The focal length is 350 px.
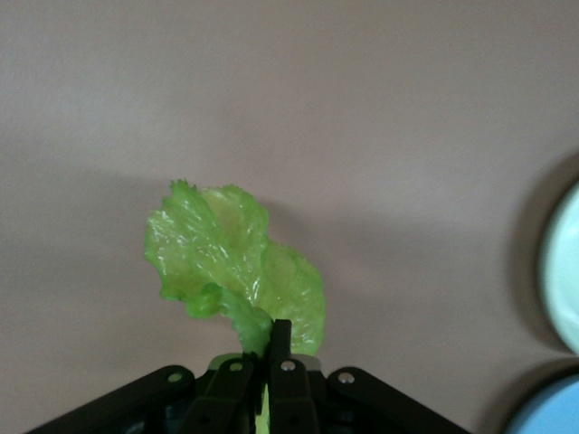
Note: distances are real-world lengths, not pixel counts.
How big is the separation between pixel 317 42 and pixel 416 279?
0.662ft

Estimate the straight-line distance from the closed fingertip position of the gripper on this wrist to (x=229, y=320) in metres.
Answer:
0.113

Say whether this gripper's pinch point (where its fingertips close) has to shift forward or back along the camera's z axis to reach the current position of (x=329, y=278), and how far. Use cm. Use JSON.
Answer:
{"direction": "forward", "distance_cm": 11.5}

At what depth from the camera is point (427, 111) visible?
274 mm

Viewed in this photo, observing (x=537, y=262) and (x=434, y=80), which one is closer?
(x=434, y=80)

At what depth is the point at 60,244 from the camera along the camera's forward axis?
24.4 centimetres

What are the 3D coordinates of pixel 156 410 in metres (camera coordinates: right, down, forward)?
(-0.040, 0.055, 0.102)

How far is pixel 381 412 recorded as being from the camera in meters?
0.096

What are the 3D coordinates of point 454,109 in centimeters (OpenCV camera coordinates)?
(12.9, -8.8, 27.7)

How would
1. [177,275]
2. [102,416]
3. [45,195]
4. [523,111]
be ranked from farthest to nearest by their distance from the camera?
1. [523,111]
2. [45,195]
3. [177,275]
4. [102,416]

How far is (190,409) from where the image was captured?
92mm

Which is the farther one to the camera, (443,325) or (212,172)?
(443,325)

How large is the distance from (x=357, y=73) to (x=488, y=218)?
0.532 ft

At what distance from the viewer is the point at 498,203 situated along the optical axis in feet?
0.964

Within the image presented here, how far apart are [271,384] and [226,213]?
76 mm

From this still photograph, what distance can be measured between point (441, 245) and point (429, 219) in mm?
26

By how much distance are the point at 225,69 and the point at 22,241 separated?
0.185 m

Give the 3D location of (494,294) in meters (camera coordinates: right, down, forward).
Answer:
(0.177, 0.064, 0.305)

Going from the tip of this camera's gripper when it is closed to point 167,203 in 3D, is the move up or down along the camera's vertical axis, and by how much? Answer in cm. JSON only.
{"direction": "up", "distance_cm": 6.9}

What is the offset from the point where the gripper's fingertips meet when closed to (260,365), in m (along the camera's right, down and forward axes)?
(-0.002, -0.007, -0.032)

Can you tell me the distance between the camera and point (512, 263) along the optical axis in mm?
304

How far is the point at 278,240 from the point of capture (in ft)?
0.883

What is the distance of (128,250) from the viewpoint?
0.251m

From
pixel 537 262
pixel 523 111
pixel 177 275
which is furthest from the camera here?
pixel 537 262

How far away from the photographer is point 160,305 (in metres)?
0.259

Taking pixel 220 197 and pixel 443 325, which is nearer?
pixel 220 197

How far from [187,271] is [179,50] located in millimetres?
170
